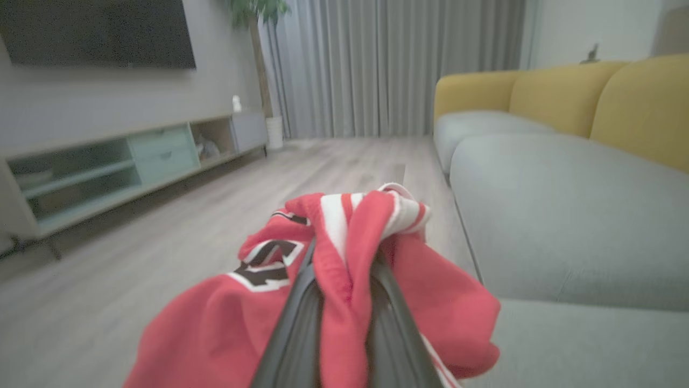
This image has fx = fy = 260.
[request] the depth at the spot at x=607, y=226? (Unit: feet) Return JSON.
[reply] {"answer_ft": 1.5}
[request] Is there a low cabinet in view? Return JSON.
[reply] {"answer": true}
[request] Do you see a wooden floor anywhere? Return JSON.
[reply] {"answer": true}
